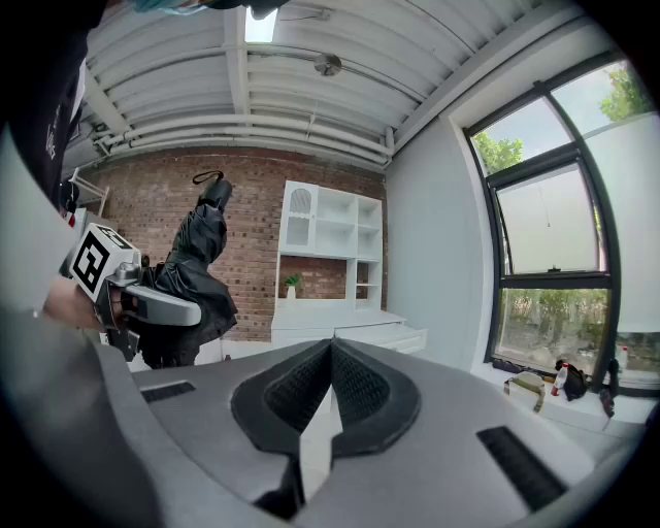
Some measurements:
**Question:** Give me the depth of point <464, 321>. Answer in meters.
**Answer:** 0.934 meters.

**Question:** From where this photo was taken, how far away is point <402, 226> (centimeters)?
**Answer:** 172.6 centimeters.

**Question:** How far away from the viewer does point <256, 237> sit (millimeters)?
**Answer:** 1538 millimeters.

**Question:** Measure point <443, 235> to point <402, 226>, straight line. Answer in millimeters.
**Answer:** 589 millimeters.

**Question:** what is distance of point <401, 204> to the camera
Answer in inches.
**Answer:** 68.7 inches.

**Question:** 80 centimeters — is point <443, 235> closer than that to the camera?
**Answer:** No.

